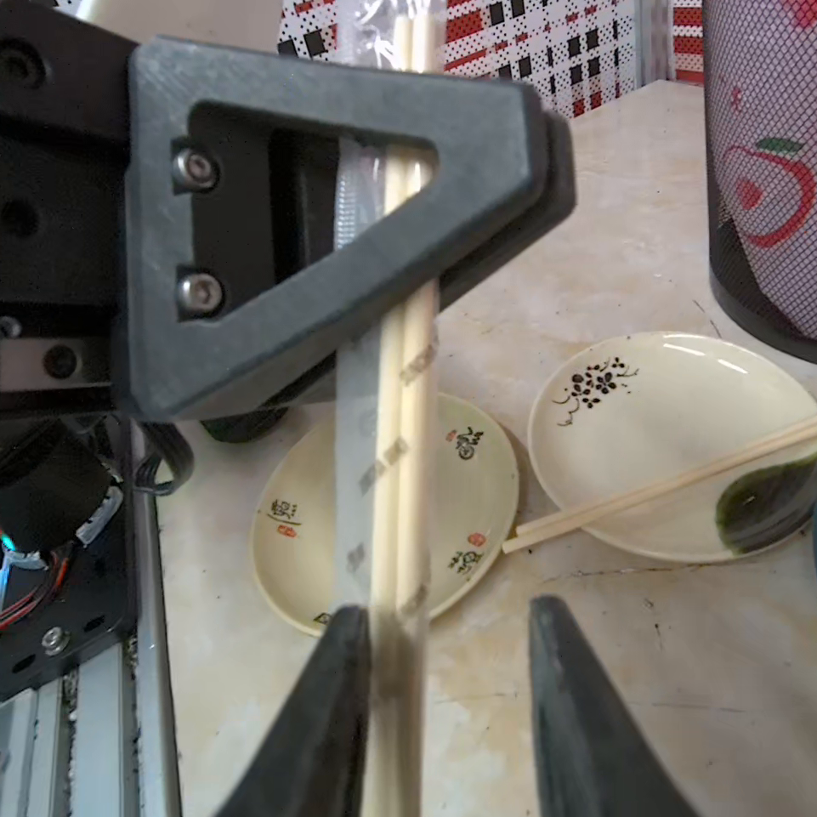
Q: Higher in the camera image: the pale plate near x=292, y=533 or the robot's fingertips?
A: The pale plate near x=292, y=533 is higher in the camera image.
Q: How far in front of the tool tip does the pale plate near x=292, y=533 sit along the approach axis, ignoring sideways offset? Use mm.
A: About 179 mm, forward only.
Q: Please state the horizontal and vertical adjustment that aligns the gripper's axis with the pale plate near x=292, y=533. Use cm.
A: Move the gripper 8.7 cm to the left and 15.7 cm down.
